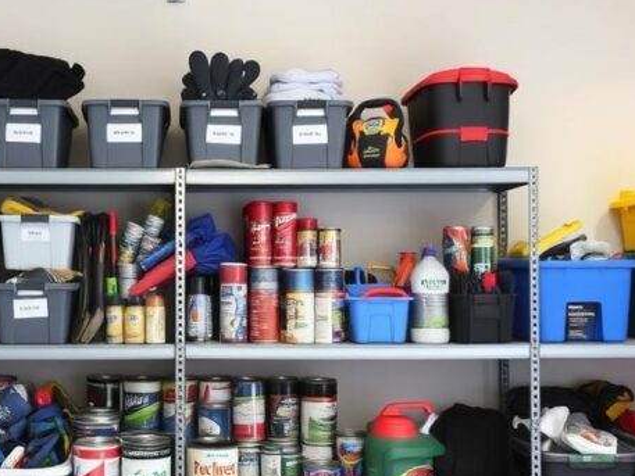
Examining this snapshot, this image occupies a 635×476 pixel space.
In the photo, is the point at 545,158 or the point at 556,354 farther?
the point at 545,158

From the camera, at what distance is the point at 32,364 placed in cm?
400

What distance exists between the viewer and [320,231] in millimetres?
3753

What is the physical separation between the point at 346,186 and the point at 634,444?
1.68m

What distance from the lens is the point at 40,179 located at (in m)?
3.47

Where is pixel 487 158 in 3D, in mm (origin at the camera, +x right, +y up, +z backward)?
(705, 337, -3766)

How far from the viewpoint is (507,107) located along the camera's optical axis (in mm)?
3800

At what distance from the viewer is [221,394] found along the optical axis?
374 centimetres

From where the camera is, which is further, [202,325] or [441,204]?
[441,204]

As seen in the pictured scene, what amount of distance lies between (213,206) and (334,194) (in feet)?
1.96

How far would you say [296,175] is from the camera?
360 centimetres

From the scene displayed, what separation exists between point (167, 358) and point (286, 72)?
1351mm

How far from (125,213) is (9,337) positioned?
95 cm

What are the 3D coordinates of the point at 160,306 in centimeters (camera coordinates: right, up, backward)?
(-67, -29, -357)

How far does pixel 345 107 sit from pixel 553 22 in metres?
1.44

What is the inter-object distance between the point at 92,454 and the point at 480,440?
1.71m

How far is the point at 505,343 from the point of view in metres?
3.75

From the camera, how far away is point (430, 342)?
3709mm

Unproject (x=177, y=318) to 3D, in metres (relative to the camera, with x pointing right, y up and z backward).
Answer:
(-0.59, -0.34, -3.52)

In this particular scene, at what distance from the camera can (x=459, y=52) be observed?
174 inches
